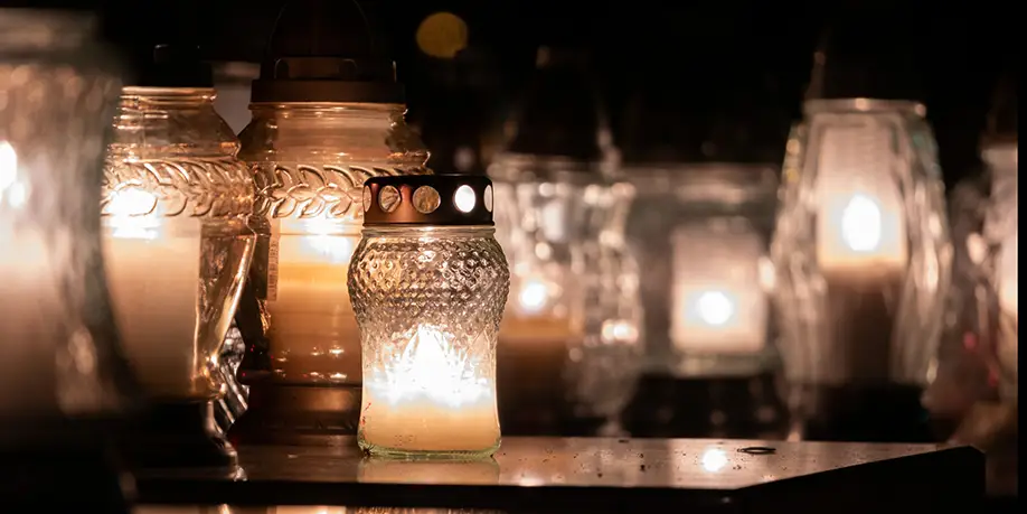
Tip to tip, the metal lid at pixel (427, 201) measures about 0.2 feet.
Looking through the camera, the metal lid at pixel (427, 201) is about 4.4 feet away.
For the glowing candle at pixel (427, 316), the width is 0.2 feet.
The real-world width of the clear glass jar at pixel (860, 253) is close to 0.4 feet.
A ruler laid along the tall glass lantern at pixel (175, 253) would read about 0.6 feet.
